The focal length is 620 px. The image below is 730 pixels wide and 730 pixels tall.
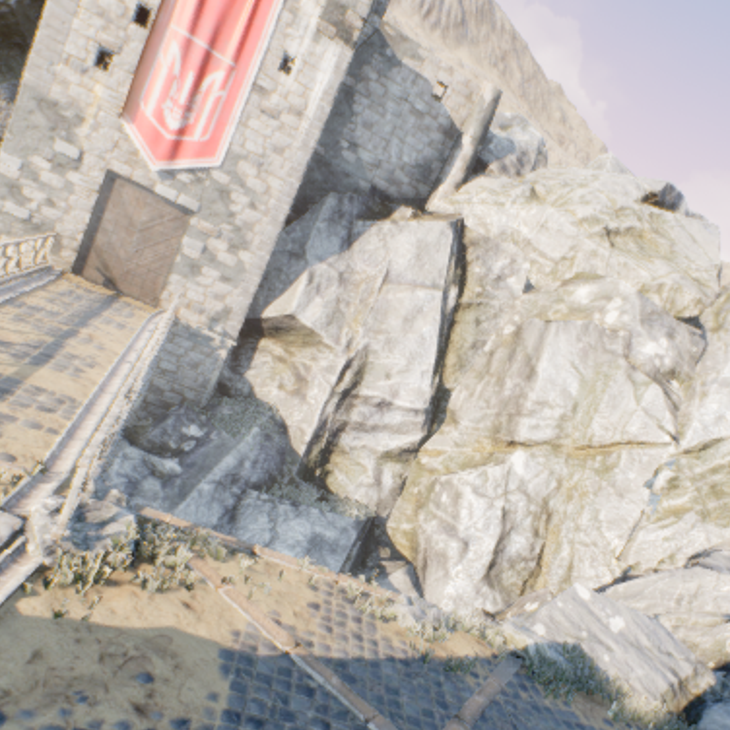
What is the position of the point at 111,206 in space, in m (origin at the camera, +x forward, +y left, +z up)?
(25.03, 8.84, 5.51)

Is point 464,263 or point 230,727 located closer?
point 230,727

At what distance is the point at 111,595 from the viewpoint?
794 cm

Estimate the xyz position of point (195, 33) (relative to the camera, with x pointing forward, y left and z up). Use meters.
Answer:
(23.90, 5.48, 11.09)

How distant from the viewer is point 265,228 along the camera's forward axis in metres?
25.9

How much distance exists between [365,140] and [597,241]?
432 inches

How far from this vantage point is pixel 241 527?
22777 mm

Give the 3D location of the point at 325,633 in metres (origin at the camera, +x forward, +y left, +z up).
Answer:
(8.77, 0.55, -3.89)

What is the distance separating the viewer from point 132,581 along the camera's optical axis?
329 inches

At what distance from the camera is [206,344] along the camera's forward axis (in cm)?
2646

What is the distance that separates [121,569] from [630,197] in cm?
2803

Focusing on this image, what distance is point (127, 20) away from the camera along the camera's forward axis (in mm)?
23720

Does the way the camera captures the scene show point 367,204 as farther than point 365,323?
Yes

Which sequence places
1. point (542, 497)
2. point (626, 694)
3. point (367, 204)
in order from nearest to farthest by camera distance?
point (626, 694)
point (542, 497)
point (367, 204)

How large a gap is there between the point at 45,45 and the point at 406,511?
1975 cm

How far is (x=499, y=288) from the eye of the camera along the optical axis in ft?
89.4

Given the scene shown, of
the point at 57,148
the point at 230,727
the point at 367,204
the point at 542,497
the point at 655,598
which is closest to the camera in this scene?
the point at 230,727

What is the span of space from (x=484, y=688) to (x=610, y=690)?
283cm

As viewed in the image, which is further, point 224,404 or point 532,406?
point 224,404

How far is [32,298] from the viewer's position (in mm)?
19555

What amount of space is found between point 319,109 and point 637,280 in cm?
1431

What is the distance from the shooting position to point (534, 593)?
62.1 ft

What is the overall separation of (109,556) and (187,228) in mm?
18936
